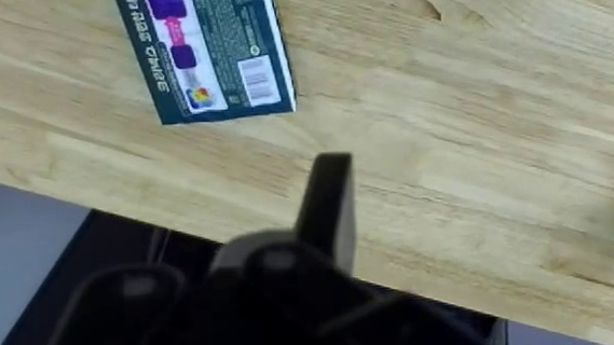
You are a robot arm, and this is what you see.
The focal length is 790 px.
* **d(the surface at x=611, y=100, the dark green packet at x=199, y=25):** 32.2cm
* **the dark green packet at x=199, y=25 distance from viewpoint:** 58.8cm
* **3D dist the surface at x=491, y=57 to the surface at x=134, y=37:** 26.8cm
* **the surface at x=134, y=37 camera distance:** 60.1cm
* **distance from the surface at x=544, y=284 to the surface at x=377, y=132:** 22.0cm
